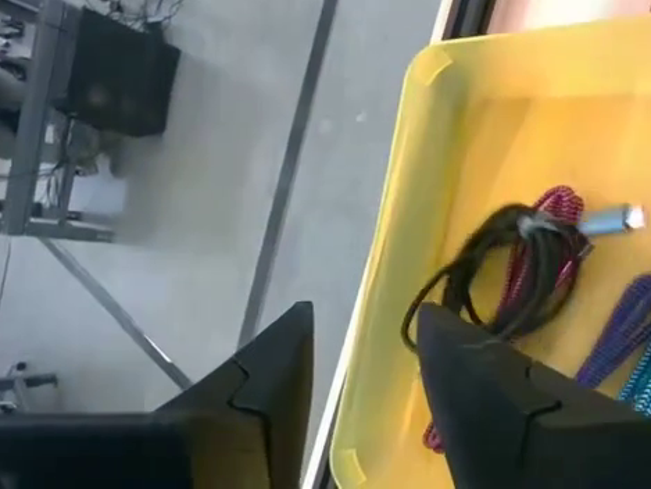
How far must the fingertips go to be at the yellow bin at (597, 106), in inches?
approximately 9.0 in
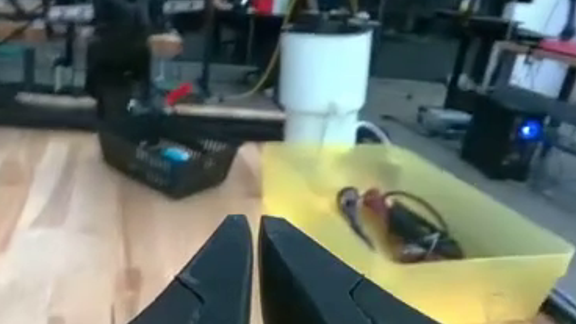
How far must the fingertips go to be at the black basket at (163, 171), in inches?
approximately 17.6 in
